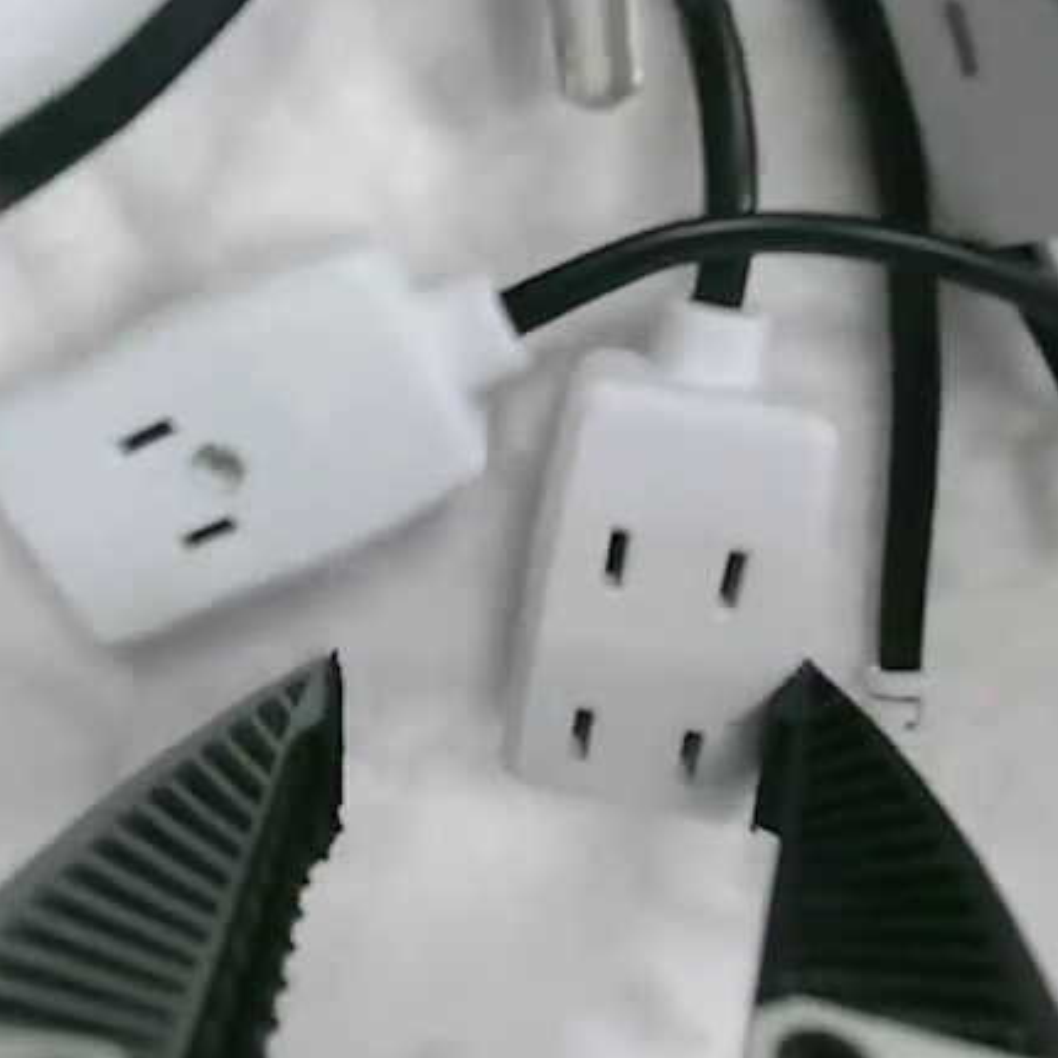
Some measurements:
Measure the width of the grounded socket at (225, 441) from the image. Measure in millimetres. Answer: 32 mm
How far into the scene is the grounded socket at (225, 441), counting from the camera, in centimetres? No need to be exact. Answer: 12 cm
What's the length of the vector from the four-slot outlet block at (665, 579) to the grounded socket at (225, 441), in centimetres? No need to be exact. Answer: 5 cm
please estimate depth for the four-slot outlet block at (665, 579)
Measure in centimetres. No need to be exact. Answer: 12 cm
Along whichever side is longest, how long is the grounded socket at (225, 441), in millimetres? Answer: 59 mm
